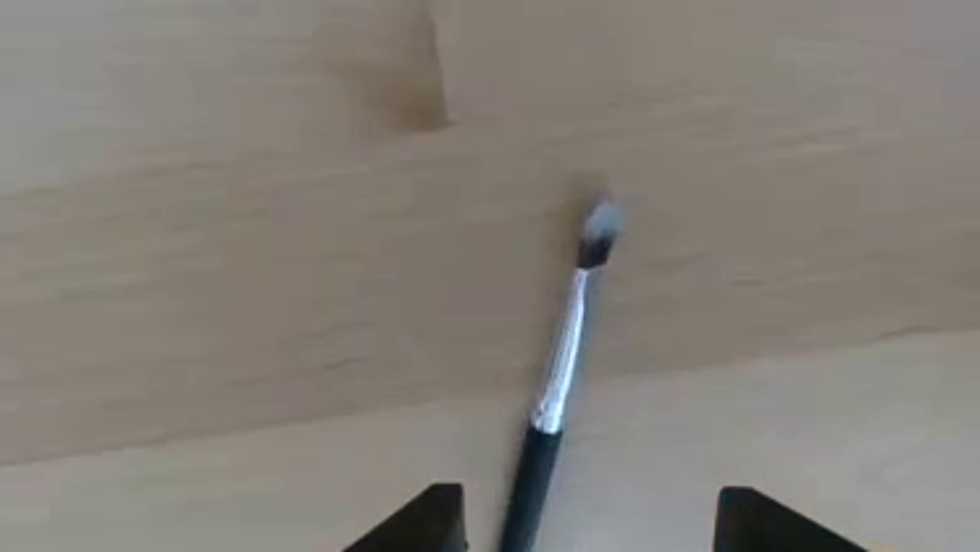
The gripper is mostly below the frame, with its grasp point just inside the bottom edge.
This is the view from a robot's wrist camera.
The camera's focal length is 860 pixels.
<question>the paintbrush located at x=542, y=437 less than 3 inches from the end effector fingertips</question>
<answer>yes</answer>
